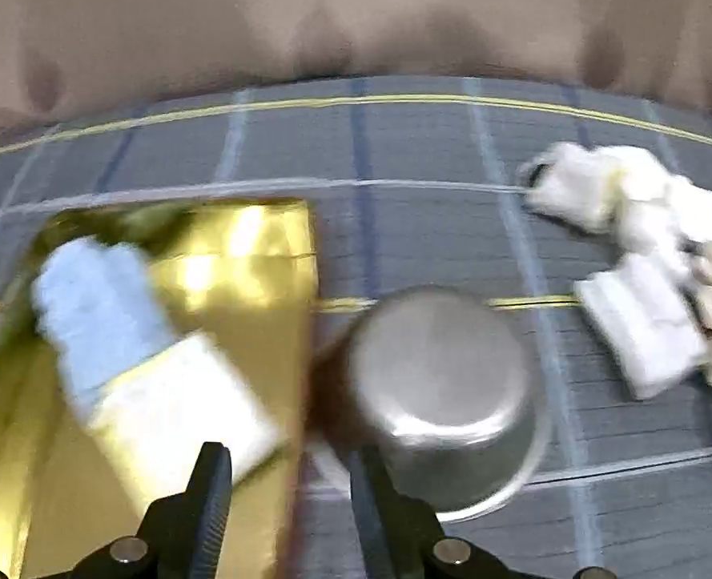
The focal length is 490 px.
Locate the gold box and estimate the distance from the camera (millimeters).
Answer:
[84,512], 198 millimeters

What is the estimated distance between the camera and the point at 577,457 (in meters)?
0.225

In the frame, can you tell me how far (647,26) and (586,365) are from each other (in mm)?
375

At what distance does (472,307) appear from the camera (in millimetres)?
234

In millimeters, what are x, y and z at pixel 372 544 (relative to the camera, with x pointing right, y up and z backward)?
(4, -50, -88)

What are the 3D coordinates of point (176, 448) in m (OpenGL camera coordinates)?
(-0.077, -0.069, -0.196)

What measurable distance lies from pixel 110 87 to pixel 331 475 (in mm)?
419

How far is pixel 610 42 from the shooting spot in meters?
0.407

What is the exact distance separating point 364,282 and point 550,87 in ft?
1.005

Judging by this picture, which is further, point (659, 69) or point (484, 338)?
point (659, 69)

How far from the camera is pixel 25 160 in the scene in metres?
0.393

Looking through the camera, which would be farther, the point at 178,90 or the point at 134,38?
the point at 178,90

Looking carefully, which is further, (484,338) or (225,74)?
(225,74)

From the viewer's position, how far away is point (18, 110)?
414 mm

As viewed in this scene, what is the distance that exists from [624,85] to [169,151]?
18.16 inches

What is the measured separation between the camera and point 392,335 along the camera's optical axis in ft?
0.731

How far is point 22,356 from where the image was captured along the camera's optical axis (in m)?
0.240

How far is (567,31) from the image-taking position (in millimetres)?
404
